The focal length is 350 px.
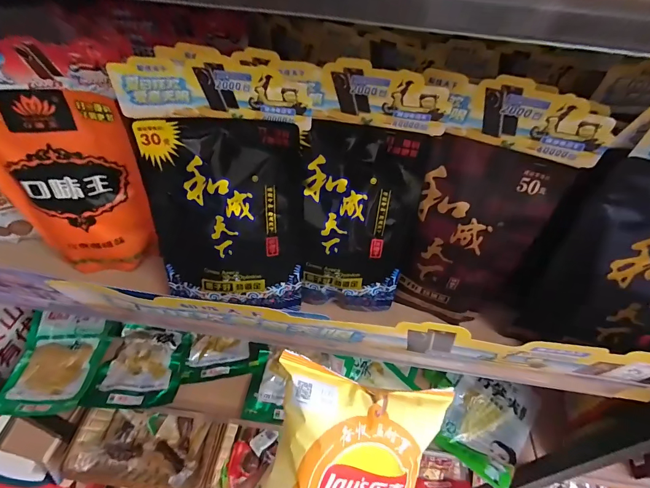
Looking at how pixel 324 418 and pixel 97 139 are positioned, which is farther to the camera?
pixel 97 139

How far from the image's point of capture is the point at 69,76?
29.1 centimetres

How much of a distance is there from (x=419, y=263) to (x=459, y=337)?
0.09m

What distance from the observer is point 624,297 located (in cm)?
31.3

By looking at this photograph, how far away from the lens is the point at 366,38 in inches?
12.52

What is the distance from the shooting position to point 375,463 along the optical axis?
0.924 ft

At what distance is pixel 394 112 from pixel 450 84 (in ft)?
0.15

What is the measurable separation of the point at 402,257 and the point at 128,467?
0.87 m

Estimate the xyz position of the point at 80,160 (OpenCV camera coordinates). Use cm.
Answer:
(-23.5, -8.0, 33.8)

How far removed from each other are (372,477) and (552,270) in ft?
0.80

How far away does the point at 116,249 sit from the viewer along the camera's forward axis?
40.5cm

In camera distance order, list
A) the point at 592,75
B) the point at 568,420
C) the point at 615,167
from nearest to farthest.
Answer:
the point at 615,167, the point at 592,75, the point at 568,420

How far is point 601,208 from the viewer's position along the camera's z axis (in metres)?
0.28

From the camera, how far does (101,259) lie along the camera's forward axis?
0.42 meters

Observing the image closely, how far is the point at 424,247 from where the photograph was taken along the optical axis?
35.9 cm

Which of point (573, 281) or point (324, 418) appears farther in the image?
point (573, 281)

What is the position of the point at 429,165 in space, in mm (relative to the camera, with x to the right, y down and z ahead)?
(91, -69, 309)

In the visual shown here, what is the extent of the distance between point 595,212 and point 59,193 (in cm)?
48.9

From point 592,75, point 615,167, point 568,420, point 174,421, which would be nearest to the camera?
point 615,167

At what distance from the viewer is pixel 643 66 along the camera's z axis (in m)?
0.27

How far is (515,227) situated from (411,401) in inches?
7.16

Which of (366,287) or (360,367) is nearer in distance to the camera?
(366,287)

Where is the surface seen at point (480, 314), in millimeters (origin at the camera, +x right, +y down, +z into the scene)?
(178, 81, 402)
